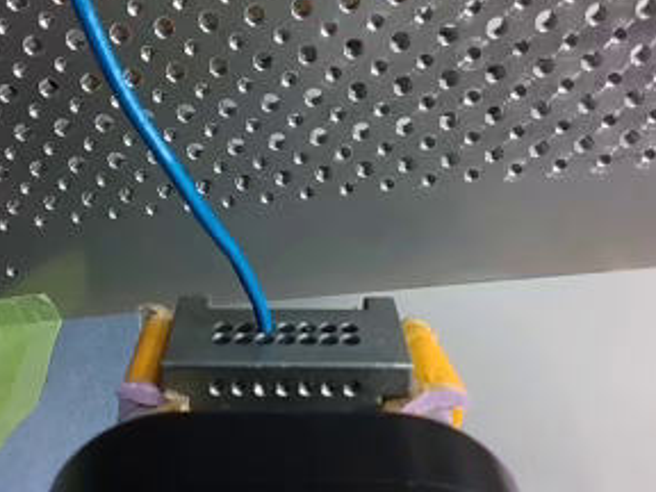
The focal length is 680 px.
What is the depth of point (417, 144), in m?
0.324
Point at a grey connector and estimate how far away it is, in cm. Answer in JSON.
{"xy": [288, 376], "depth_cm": 11.0}
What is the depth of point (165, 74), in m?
0.311
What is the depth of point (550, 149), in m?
0.322
